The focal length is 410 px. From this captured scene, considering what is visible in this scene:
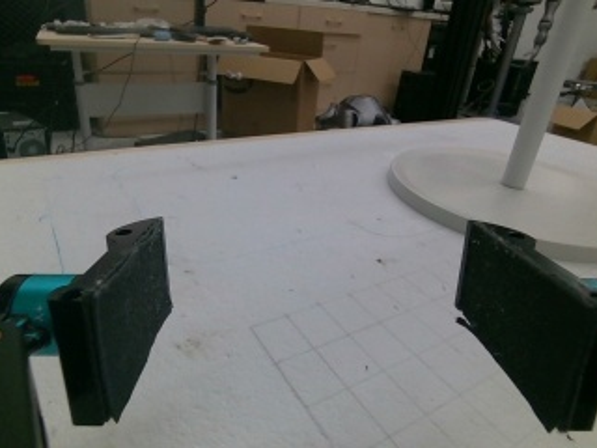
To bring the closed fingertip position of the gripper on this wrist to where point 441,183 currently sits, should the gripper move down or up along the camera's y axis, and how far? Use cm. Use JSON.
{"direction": "up", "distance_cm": 4.2}

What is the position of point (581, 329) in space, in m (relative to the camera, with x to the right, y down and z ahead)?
(0.045, 0.017, 0.067)

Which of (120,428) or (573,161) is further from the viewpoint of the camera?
(573,161)

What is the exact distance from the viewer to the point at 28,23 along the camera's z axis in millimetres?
2086

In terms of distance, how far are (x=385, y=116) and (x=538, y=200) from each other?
2403 mm

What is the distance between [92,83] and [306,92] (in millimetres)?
1148

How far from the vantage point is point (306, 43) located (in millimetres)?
2441

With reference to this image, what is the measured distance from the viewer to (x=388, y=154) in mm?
450

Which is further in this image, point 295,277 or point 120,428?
point 295,277

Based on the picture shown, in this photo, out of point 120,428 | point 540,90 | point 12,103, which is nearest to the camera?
point 120,428

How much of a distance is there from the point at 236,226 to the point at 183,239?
0.038m

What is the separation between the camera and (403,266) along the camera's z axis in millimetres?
251

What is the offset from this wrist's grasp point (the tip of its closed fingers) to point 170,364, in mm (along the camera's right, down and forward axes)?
(-56, 51, 51)

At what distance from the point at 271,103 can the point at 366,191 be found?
213.1cm

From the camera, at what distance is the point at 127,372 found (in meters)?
0.076

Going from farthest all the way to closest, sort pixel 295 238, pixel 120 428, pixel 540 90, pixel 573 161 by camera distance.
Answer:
pixel 573 161
pixel 540 90
pixel 295 238
pixel 120 428

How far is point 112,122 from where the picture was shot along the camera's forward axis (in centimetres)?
232.2

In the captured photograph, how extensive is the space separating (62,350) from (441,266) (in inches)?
9.05

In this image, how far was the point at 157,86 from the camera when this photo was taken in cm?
184.8

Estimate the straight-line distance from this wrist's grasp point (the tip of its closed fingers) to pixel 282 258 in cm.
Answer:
13.2

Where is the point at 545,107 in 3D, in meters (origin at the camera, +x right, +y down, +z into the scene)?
(0.194, -0.092, 0.328)

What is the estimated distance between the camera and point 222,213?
28.8 cm

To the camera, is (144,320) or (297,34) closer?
(144,320)

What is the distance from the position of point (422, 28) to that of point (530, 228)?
349.4 cm

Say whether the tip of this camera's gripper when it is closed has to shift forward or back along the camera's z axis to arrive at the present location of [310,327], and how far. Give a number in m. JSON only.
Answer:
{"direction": "forward", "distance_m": 0.081}

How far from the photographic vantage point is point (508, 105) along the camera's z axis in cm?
360.3

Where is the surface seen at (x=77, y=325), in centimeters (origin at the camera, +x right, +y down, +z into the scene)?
(-3.5, 1.6, 6.3)
